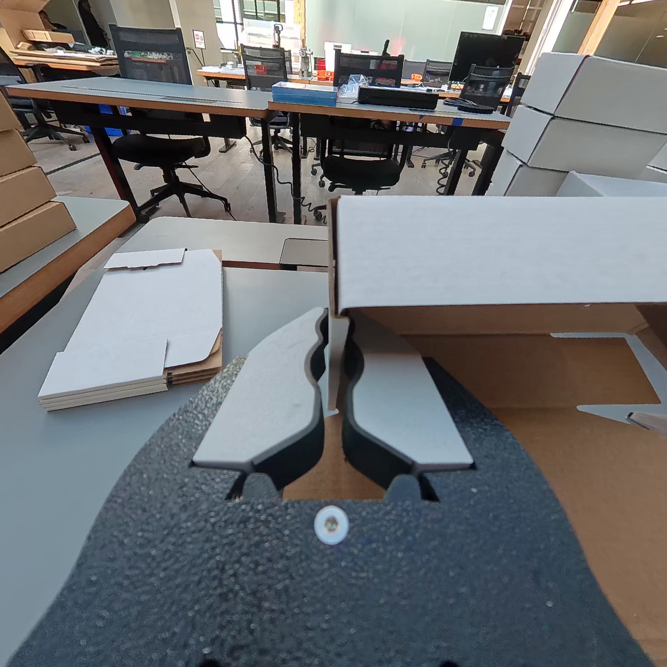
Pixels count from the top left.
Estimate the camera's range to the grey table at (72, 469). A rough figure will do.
227mm
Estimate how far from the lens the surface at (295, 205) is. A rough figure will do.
1937mm
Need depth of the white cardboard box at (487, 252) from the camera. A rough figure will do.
85mm
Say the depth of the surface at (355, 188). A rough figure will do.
1893mm
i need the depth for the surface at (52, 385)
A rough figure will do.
252mm
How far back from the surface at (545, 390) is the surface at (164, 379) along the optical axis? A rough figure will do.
100mm
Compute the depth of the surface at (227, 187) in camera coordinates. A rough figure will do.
2714mm
